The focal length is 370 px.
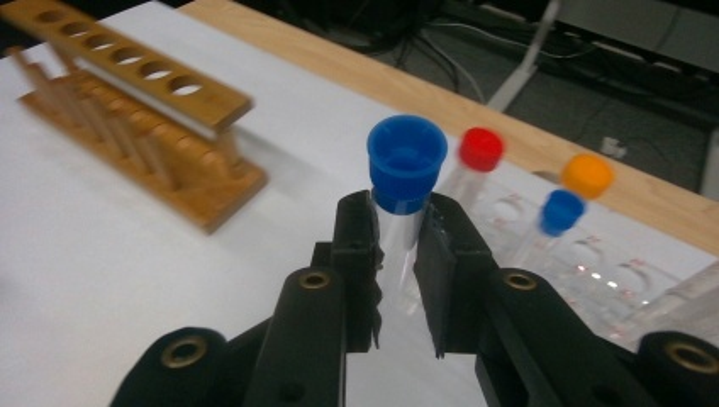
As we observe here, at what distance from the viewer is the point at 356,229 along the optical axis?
0.08 meters

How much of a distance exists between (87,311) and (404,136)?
10.19 inches

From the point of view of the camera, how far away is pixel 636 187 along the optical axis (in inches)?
14.35

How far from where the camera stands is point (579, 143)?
1.32 m

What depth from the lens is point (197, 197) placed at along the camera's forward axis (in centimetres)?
27.8

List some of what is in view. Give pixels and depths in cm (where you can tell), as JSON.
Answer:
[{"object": "clear plastic rack", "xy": [596, 273]}, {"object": "blue cap", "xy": [404, 170], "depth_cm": 7.5}]

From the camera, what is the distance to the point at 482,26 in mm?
1799

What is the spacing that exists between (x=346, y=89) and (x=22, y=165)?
0.30 m

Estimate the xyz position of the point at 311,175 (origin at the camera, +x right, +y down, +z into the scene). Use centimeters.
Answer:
(-4.1, -2.4, 32.1)

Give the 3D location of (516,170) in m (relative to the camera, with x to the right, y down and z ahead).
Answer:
(0.147, -0.030, 0.343)

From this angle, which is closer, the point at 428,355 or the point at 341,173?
the point at 428,355

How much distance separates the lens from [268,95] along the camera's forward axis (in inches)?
15.15

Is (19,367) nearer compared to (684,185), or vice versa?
(19,367)

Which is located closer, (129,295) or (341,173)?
(129,295)

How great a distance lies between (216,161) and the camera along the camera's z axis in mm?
303

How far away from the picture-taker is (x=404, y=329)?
0.24 meters

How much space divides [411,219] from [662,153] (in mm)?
1645

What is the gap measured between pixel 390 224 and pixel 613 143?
5.070 ft
